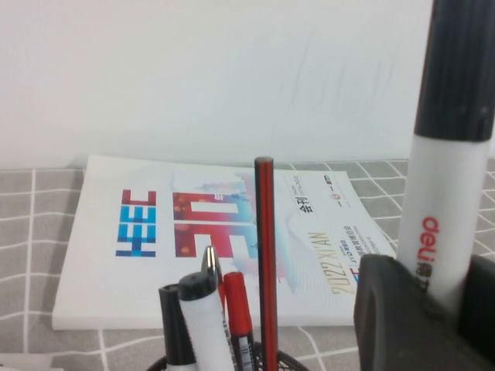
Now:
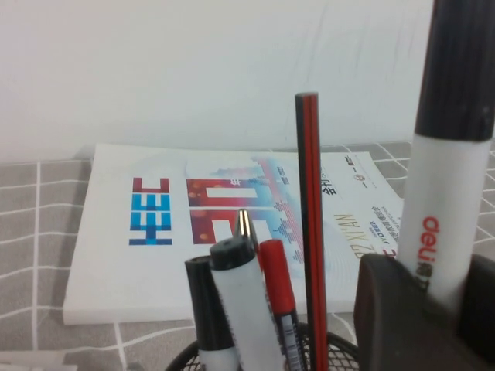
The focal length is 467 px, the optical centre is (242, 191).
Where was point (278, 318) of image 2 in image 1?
[235, 340]
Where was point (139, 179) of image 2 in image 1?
[128, 191]
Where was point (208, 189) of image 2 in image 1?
[192, 203]
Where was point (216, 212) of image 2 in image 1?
[198, 227]
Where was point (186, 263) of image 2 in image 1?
[160, 290]
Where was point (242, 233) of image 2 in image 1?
[208, 266]
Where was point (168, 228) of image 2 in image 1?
[153, 240]
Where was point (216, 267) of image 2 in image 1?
[182, 298]
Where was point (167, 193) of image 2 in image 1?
[154, 206]
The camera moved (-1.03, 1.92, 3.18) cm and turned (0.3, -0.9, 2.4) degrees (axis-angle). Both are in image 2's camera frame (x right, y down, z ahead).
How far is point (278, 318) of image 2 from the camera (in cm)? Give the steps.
Match in image 1: (235, 340)
Lens distortion: small
Without the rotation = (235, 340) rotated by (-0.3, 0.9, -2.4) degrees = (249, 343)
Disparity in x = 249 - 278 = -29 px
Pixels from centre = 249 - 242 = 7 px
Depth = (focal length * move right - pixels from centre * move ahead) / disparity = (467 * (-1.03) - 7 * 3.18) / (-29) = (-481.01 - 22.26) / (-29) = -503.27 / (-29) = 17.4 cm
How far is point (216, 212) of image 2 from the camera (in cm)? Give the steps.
Match in image 1: (198, 227)
Lens distortion: small
Without the rotation = (198, 227) rotated by (-0.3, 0.9, -2.4) degrees = (207, 231)
Disparity in y = 231 - 212 = 19 px
Pixels from centre = 231 - 191 = 40 px
Depth = (focal length * move down - pixels from centre * move ahead) / disparity = (467 * 1.92 - 40 * 3.18) / 19 = (896.64 - 127.2) / 19 = 769.44 / 19 = 40.5 cm
